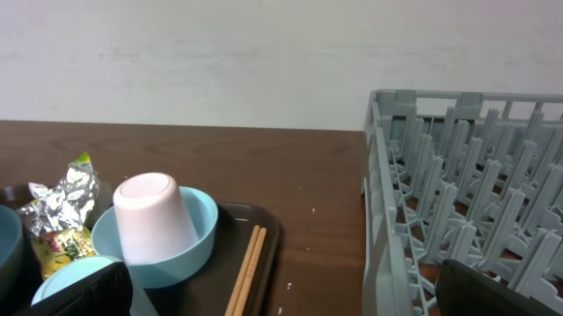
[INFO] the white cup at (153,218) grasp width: 62mm.
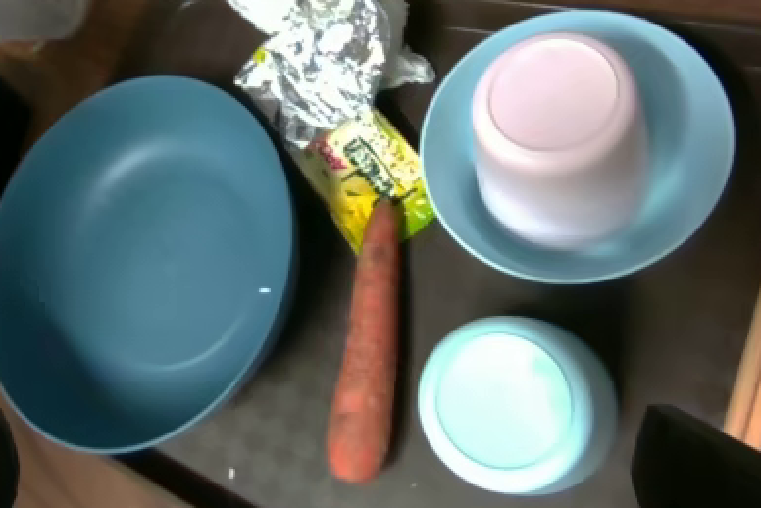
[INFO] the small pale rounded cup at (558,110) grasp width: 59mm.
